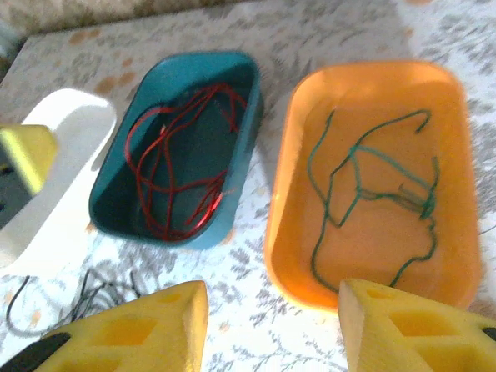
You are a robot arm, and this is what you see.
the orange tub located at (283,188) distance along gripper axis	20.6 cm
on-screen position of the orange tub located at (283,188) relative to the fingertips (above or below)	Above
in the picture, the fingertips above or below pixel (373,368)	Above
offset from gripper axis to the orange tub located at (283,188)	Right: 1.4 cm / down: 7.5 cm
